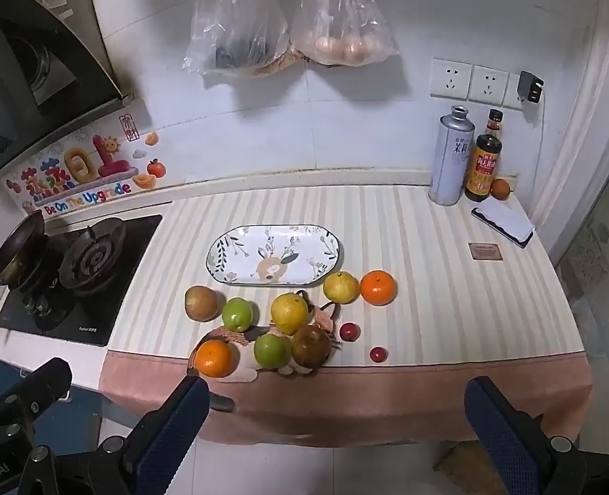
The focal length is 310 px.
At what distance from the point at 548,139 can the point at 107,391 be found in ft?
3.859

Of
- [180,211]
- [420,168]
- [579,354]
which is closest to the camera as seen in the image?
[579,354]

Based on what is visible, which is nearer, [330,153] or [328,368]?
[328,368]

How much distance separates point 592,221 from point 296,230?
2.392 feet

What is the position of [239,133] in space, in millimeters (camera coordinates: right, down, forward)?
(-160, -279, 707)

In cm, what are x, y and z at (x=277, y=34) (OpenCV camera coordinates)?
(-5.9, -39.6, 46.9)

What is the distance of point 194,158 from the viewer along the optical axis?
762 millimetres

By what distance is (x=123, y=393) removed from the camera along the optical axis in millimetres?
472

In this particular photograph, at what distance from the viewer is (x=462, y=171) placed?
62.4cm

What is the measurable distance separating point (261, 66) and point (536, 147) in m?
0.684

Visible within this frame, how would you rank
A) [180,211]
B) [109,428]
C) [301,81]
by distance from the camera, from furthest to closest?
1. [109,428]
2. [180,211]
3. [301,81]

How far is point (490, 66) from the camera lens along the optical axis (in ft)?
1.618

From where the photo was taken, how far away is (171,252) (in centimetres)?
70.4

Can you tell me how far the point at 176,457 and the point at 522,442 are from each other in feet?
0.354

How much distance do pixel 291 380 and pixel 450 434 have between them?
0.305m

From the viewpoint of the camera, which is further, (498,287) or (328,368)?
(498,287)

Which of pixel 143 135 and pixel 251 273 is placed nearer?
pixel 251 273

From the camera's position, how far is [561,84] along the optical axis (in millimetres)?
457

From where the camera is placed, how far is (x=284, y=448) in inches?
40.10

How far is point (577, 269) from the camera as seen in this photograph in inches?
22.18

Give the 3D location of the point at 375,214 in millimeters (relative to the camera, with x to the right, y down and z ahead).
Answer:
(162, -79, 698)

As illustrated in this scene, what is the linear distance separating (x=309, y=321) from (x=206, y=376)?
20.9 cm

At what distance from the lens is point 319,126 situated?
2.237 ft
